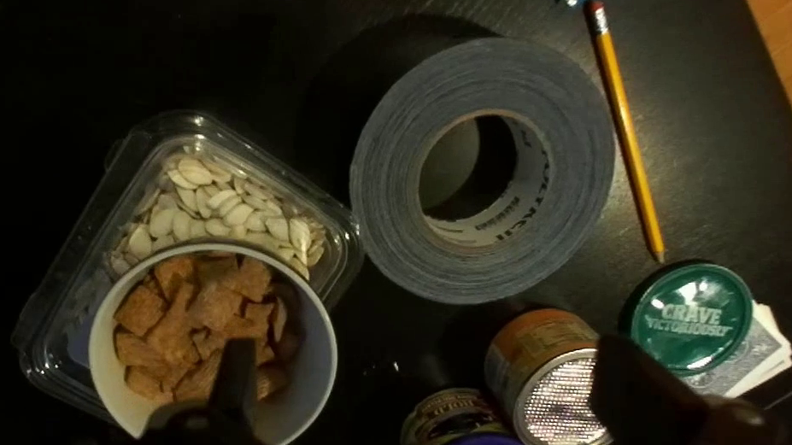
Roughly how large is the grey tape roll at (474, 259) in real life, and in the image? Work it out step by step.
Actual size: about 15.4 cm
Opposite edges: (405, 288), (558, 53)
Size in the image = sqrt((558 - 405)^2 + (288 - 53)^2) = 280 px
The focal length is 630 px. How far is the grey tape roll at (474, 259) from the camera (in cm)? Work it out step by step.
Depth = focal length * actual size / size in the image = 630 * 15.4 / 280 = 34.6 cm
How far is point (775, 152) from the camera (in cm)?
42.0
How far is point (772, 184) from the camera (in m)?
0.429
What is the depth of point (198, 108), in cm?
37.5
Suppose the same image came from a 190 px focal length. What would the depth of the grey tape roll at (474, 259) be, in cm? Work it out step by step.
Depth = focal length * actual size / size in the image = 190 * 15.4 / 280 = 10.4 cm
